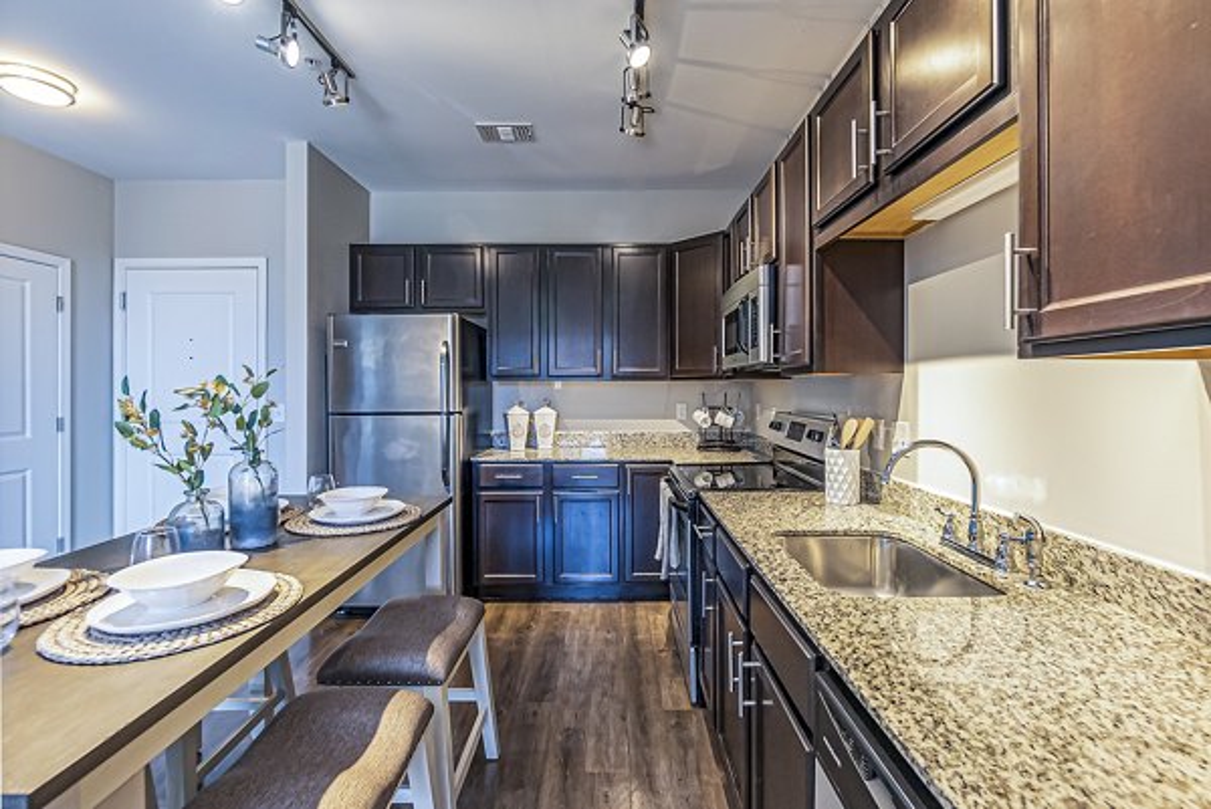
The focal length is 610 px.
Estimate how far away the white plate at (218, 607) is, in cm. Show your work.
Opposite edges: (84, 622), (277, 583)
Real span: about 35.4 cm
Span in the image = sqrt((277 - 84)^2 + (622 - 583)^2) = 197 px
Distance from the camera = focal length * real span / span in the image = 610 * 35.4 / 197 = 109.6 cm
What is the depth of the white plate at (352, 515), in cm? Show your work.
Opposite edges: (308, 518), (408, 509)
Real span: about 30.5 cm
Span in the image = sqrt((408 - 308)^2 + (518 - 509)^2) = 100 px
Distance from the camera = focal length * real span / span in the image = 610 * 30.5 / 100 = 186.1 cm
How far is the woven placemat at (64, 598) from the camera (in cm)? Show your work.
Opposite edges: (21, 613), (106, 576)
Real span: about 18.6 cm
Span in the image = sqrt((106 - 21)^2 + (613 - 576)^2) = 93 px
Distance from the camera = focal length * real span / span in the image = 610 * 18.6 / 93 = 122.0 cm
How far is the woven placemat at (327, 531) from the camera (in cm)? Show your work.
Opposite edges: (283, 527), (419, 515)
Real span: about 40.0 cm
Span in the image = sqrt((419 - 283)^2 + (527 - 515)^2) = 137 px
Distance from the camera = focal length * real span / span in the image = 610 * 40.0 / 137 = 178.1 cm
